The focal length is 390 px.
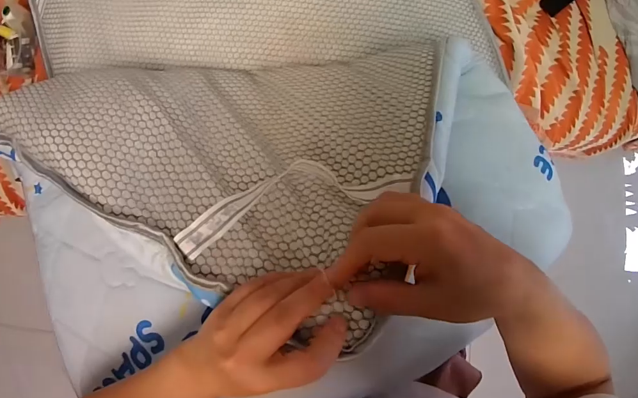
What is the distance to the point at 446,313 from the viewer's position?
0.23 m

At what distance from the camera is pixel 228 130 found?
385mm

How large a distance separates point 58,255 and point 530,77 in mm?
742

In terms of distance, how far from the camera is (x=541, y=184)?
0.45 meters

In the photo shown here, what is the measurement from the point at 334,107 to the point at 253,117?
0.09 m

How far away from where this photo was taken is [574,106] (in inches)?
24.43

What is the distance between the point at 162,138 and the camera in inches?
13.67

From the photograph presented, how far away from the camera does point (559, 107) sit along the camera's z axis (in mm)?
626

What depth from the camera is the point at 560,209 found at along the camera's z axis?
45.2 cm

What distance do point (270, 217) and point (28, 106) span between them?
26.4 cm

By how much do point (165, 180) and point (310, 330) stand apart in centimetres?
18.5

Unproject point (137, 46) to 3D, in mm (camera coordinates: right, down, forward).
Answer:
(-254, -211, 479)

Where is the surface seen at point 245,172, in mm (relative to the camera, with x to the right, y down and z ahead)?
(-69, -24, 363)

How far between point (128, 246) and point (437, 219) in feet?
0.84

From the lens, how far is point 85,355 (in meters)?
0.36

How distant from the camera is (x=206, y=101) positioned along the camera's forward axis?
40.9 cm

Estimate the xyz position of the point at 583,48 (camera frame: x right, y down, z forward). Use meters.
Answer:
(0.524, -0.269, 0.595)
